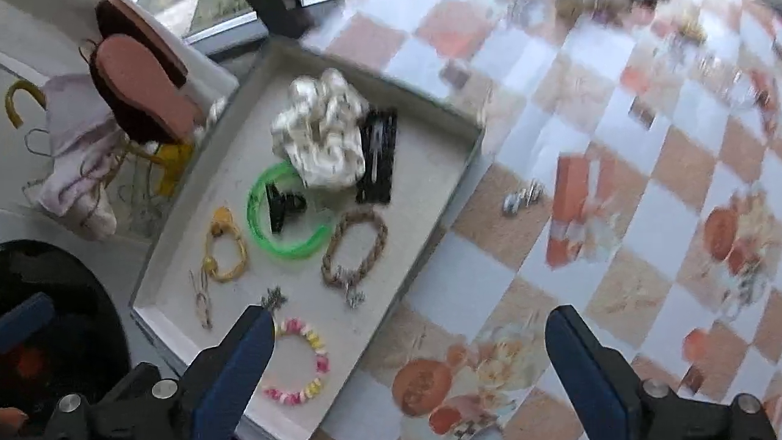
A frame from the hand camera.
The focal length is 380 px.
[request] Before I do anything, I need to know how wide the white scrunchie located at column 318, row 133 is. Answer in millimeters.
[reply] 68 mm
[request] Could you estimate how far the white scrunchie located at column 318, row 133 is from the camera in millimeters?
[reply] 284 mm
